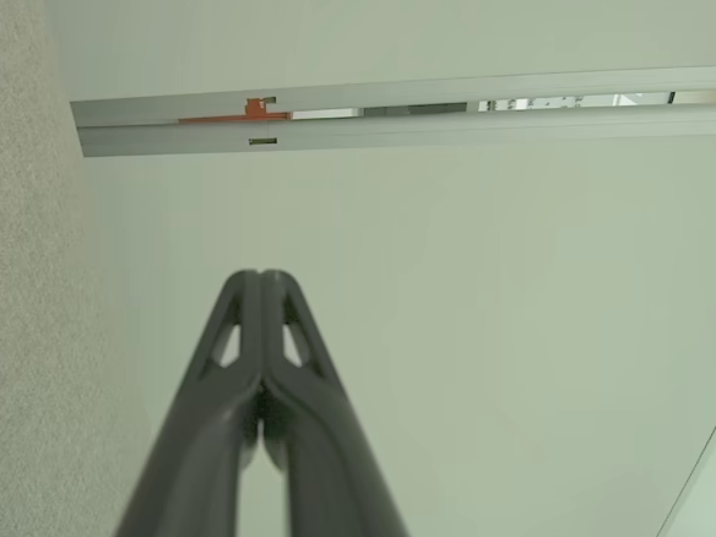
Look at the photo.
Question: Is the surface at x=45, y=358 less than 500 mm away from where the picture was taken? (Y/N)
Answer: Y

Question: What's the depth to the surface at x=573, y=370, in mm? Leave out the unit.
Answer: 981

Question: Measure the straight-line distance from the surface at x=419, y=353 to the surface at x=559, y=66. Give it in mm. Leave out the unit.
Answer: 447

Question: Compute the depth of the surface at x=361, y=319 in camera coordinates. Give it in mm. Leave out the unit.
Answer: 906

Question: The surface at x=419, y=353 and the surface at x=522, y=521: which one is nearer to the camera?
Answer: surface at x=419, y=353

